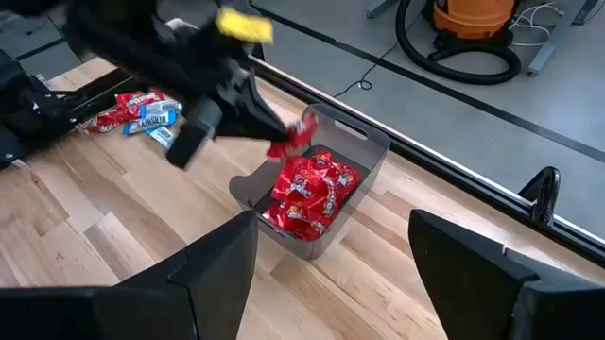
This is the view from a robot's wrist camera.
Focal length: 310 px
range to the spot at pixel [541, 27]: 2191 mm
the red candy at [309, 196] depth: 403 mm
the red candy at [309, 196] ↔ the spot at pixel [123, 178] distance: 314 mm
